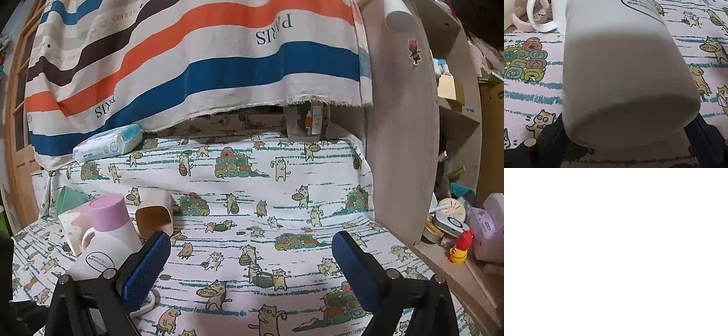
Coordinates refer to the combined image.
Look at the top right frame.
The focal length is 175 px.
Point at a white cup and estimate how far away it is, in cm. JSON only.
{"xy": [621, 53], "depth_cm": 7.5}
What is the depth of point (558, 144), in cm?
7.5
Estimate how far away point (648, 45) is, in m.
0.080
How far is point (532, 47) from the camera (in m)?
0.176
